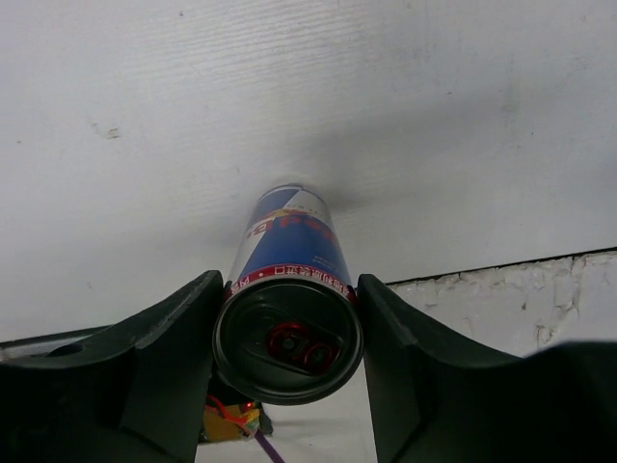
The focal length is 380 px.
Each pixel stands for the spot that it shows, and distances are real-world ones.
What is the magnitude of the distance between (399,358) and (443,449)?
0.066 ft

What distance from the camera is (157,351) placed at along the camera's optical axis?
0.08 m

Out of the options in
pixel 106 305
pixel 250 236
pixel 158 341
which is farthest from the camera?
pixel 106 305

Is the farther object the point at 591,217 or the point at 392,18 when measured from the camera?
the point at 591,217

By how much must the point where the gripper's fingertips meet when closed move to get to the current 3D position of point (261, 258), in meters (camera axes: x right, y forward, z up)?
(-0.010, -0.013, 0.009)

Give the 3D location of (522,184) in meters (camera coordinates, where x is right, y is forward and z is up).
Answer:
(0.139, 0.239, 0.033)

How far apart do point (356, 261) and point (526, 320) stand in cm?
13.4

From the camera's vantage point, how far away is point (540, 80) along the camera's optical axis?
217 millimetres

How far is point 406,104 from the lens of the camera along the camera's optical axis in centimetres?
22.4

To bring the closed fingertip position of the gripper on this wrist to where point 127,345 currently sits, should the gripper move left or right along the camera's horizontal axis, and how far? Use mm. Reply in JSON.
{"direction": "left", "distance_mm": 32}

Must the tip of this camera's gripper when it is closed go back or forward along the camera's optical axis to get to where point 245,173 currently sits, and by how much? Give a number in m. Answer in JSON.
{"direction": "forward", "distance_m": 0.092}

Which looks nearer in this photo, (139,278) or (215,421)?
(139,278)

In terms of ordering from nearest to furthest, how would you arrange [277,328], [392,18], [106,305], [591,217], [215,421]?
1. [277,328]
2. [392,18]
3. [591,217]
4. [106,305]
5. [215,421]

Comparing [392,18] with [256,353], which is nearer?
[256,353]

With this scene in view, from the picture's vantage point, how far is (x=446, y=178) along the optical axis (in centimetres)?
23.9

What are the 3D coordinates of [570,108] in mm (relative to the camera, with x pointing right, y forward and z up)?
(158, 222, 77)

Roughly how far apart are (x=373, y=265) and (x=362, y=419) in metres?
0.14

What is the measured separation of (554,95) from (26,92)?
317 millimetres

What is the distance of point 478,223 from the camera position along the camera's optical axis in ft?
0.81

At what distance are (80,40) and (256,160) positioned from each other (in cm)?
12.2

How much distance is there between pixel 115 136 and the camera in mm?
235

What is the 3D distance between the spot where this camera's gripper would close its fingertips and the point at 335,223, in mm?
108

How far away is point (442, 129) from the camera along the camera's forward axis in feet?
0.75

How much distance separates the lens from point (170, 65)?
220 millimetres

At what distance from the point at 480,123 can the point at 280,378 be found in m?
0.19

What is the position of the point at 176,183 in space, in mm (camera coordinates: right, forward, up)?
(-83, 245, 35)

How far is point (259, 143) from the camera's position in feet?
0.77
